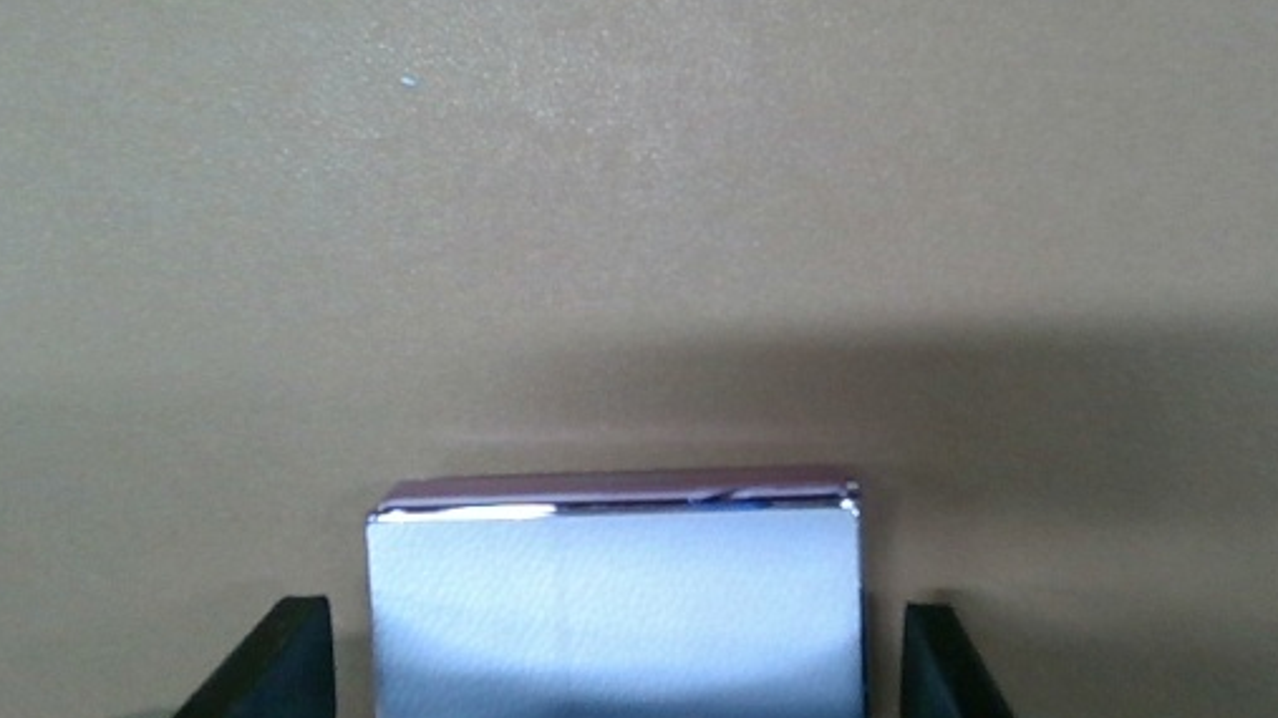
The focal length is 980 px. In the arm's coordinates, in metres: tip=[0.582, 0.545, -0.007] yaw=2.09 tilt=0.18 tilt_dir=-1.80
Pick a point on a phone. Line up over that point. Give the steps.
Phone: pixel (618, 676)
Where the gripper would land: (627, 628)
Gap right in the image ≈ 0.002 m
Gap up in the image ≈ 0.000 m
Image right, in the arm's axes = (cos(yaw), sin(yaw)) = (cos(2.09), sin(2.09)) = (-0.496, 0.868)
Image up, in the arm's axes = (-sin(yaw), cos(yaw)) = (-0.868, -0.496)
Move = gap right × image right + gap up × image up = 0.002 × (-0.496, 0.868) + 0.000 × (-0.868, -0.496) = (-0.001, 0.002) m
New position = tip + move = (0.582, 0.545) + (-0.001, 0.002) = (0.581, 0.547) m
Length of the move = √((-0.001)² + 0.002²) = 0.002 m
Lined up already (within 0.02 m)? 0.002 < 0.02, so yes
